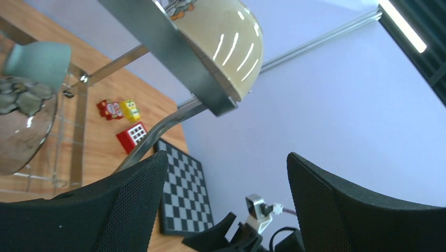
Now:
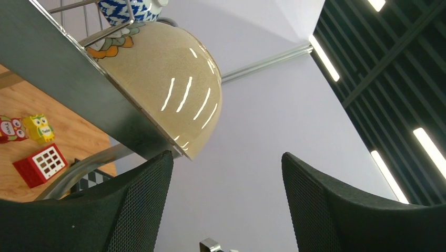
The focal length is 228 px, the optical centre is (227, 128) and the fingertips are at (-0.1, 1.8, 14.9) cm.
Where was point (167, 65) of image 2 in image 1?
[218, 24]
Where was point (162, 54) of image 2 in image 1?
[214, 16]
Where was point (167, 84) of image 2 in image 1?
[217, 38]
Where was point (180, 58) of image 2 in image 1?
[229, 18]
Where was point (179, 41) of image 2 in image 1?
[228, 5]
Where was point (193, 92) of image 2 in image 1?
[238, 46]
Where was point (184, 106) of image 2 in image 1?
[231, 58]
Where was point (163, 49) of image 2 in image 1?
[215, 11]
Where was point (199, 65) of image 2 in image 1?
[244, 24]
